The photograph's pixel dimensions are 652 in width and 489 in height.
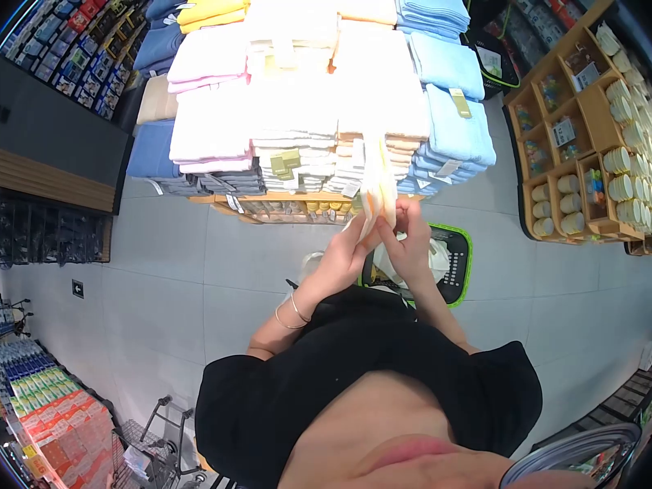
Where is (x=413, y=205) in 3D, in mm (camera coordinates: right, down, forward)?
(117, -51, 318)

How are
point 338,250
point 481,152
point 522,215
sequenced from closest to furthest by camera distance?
point 338,250 → point 481,152 → point 522,215

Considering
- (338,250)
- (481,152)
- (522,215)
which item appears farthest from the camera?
(522,215)

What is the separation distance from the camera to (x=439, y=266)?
3.934 feet

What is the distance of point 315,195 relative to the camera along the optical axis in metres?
0.846

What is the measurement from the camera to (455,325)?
1.235 feet

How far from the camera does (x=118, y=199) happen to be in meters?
1.590

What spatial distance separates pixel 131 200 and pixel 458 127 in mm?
2162

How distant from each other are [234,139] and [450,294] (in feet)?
3.810

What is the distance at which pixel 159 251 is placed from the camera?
165.5 cm

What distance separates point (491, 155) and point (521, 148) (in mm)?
1590

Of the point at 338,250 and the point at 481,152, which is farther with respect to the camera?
the point at 481,152

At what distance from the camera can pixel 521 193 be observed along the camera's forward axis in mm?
1451

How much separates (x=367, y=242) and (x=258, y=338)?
0.249 metres

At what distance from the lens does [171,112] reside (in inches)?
21.72

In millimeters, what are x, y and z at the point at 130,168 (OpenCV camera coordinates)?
(-571, -223, 541)

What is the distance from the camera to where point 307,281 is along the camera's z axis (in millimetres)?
366

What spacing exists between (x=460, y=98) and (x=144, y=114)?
34.75 inches

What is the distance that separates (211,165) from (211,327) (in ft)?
4.389

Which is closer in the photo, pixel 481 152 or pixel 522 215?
pixel 481 152

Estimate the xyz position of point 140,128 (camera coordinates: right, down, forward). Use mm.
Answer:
(-568, -357, 551)

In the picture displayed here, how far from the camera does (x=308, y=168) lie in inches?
24.01

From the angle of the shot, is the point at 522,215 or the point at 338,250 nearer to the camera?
the point at 338,250
